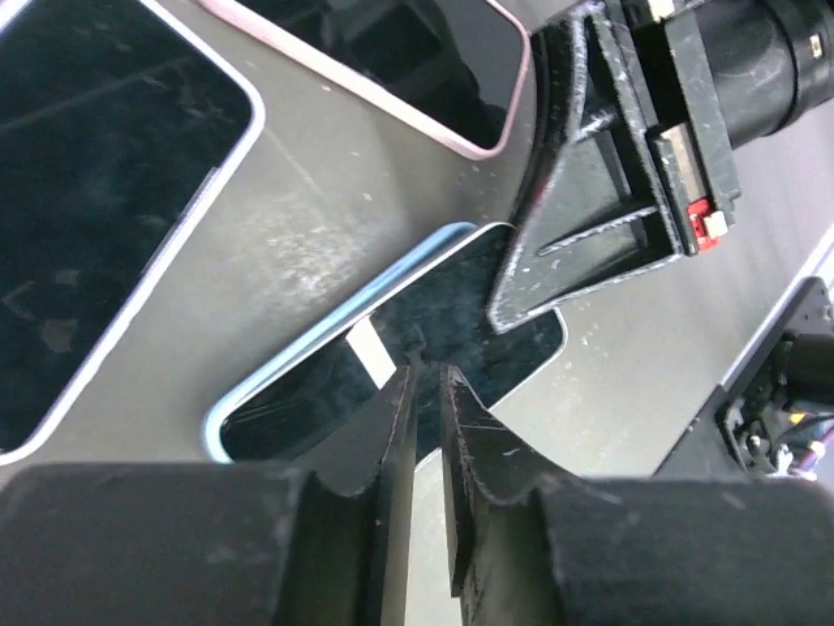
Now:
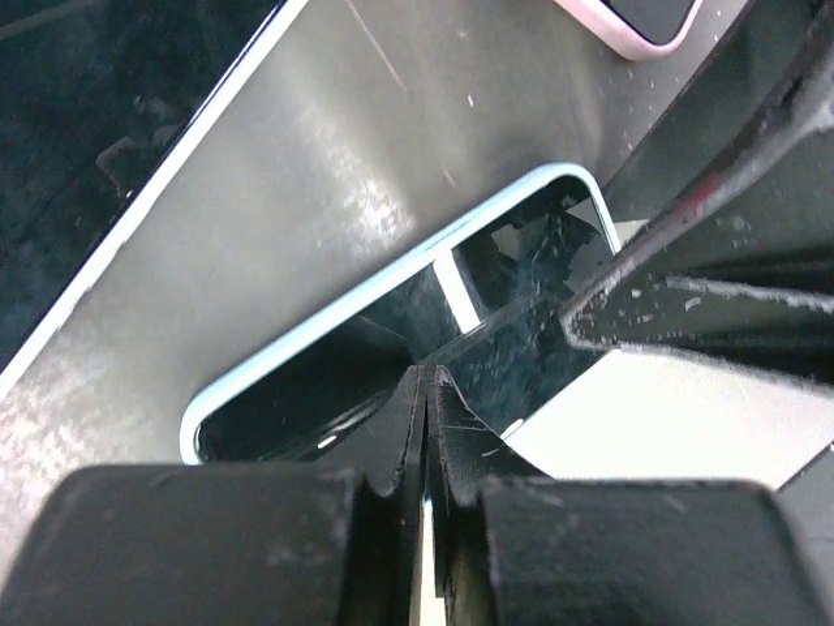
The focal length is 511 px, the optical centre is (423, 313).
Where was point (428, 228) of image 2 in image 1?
[350, 288]
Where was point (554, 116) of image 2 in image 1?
[428, 202]
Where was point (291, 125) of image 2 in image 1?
[244, 225]
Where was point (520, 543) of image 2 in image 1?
on the gripper
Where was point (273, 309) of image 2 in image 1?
[242, 359]
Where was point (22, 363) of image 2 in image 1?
[61, 413]
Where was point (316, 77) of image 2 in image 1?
[259, 192]
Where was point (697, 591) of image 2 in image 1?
on the gripper
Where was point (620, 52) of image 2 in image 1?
[467, 156]
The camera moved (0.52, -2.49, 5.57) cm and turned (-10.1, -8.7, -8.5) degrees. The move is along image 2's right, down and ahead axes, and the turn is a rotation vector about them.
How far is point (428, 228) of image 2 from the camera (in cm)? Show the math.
In image 1: (350, 288)
Lens distortion: small
Without the rotation = (350, 288) rotated by (10.1, 8.7, 8.5) degrees = (438, 192)
Shift in y = 192 - 228 = -36 px
Pixels from centre = 192 - 313 = -121 px
Depth = (focal length * move down - pixels from centre * move ahead) / shift = (511 * (-2.49) - (-121) * 5.57) / (-36) = (-1272.39 - (-673.97)) / (-36) = -598.42 / (-36) = 16.6 cm
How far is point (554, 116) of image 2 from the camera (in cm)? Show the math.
In image 1: (428, 202)
Lens distortion: small
Without the rotation = (428, 202) rotated by (10.1, 8.7, 8.5) degrees = (533, 109)
Shift in x = 533 - 554 = -21 px
Pixels from centre = 533 - 423 = 110 px
Depth = (focal length * move right - pixels from centre * move ahead) / shift = (511 * 0.52 - 110 * 5.57) / (-21) = (265.72 - 612.7) / (-21) = -346.98 / (-21) = 16.5 cm
